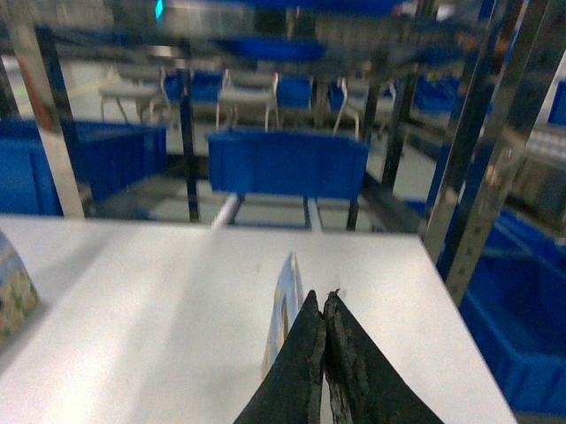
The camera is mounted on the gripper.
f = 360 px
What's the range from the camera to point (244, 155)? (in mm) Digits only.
1006
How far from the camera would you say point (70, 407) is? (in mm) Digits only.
346
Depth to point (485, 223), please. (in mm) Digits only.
659
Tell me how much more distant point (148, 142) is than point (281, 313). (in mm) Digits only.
822
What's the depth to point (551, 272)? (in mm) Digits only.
1050
